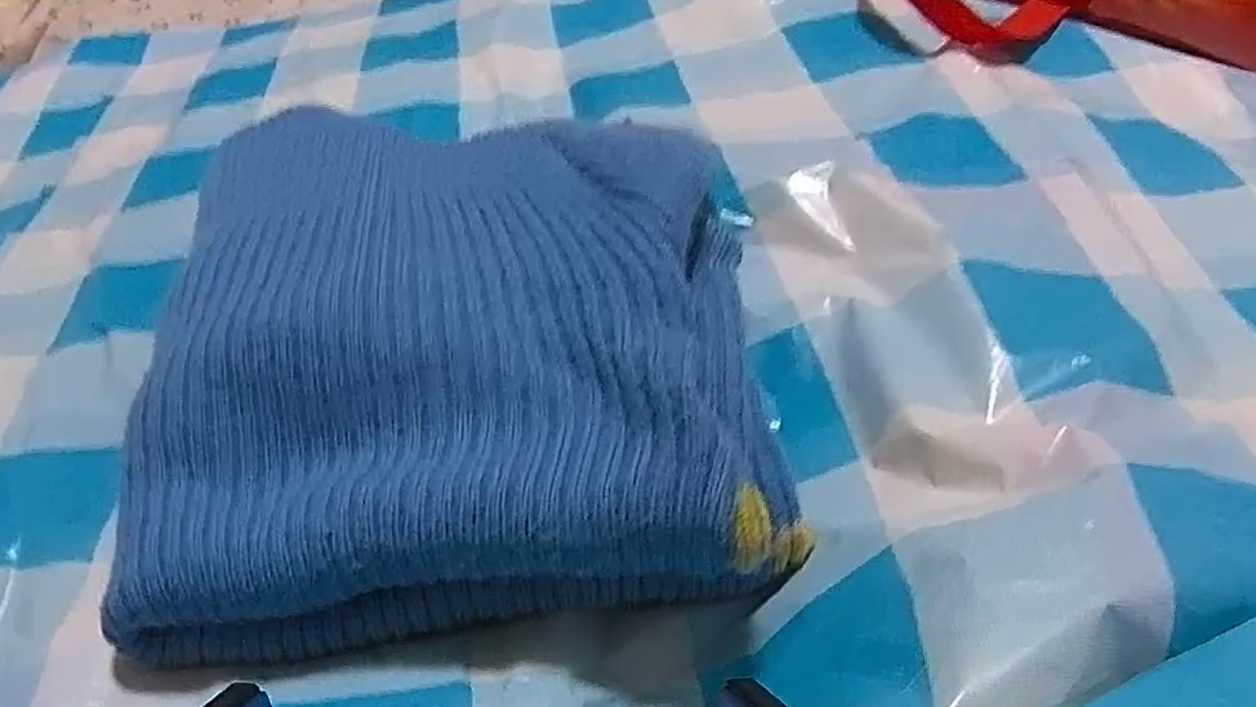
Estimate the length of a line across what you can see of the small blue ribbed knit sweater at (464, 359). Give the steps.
Actual span ~ 16.7 cm
Edge pixels: (132, 409), (742, 319)
Span in the image = sqrt((742 - 132)**2 + (409 - 319)**2) = 617 px
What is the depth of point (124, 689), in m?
0.223
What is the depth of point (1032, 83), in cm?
36.1
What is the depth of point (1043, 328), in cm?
24.3
